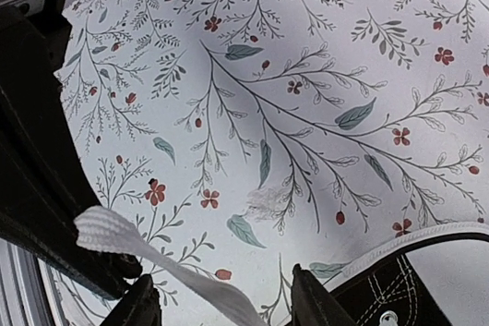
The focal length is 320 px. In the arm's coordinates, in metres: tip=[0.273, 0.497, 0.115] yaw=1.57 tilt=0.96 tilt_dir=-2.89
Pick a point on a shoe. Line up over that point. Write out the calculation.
Shoe: at (434, 289)
Where the gripper would land: (280, 279)
Gap right in the picture ≈ 0.085 m
Gap up in the picture ≈ -0.016 m
Picture right, in the arm's axes = (cos(yaw), sin(yaw)) = (cos(1.57), sin(1.57)) = (0.001, 1.000)
Picture up, in the arm's axes = (-sin(yaw), cos(yaw)) = (-1.000, 0.001)
Move = gap right × picture right + gap up × picture up = 0.085 × (0.001, 1.000) + (-0.016) × (-1.000, 0.001) = (0.016, 0.085) m
Target = tip + move = (0.273, 0.497) + (0.016, 0.085) = (0.289, 0.582) m
Length of the move = √(0.016² + 0.085²) = 0.086 m
Lined up before the move (within 0.02 m)? 0.086 ≥ 0.02, so no
